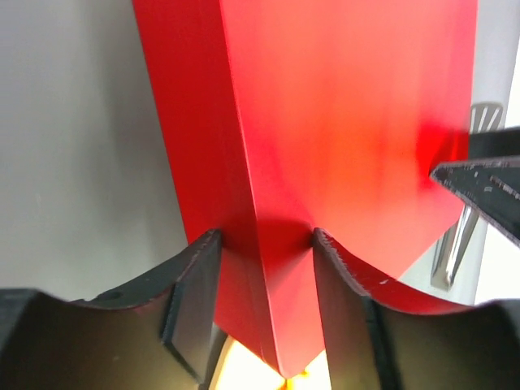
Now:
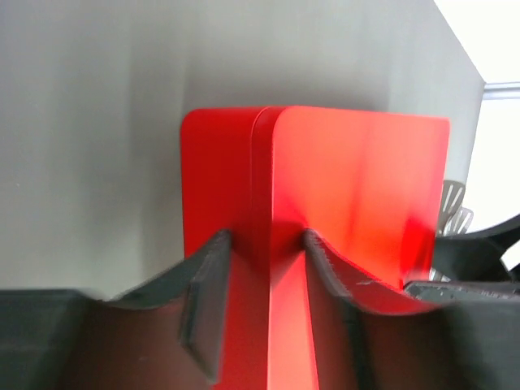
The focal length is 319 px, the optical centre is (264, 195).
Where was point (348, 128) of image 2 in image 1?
out of view
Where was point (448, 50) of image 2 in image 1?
out of view
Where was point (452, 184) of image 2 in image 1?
[486, 106]
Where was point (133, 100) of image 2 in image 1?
out of view
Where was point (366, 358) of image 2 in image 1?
on the gripper
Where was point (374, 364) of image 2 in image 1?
on the gripper
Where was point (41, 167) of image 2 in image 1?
out of view
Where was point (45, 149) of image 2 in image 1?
out of view
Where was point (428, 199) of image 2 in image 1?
[449, 79]
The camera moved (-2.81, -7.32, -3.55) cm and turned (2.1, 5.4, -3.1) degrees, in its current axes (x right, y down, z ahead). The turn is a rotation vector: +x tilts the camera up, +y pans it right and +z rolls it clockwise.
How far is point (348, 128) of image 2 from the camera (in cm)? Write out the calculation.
Same point in image 1: out of view, so can't triangulate
Depth by eye ≈ 15.9 cm
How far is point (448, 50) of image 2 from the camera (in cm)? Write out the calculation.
Same point in image 1: out of view, so can't triangulate
Depth by eye ≈ 45.6 cm
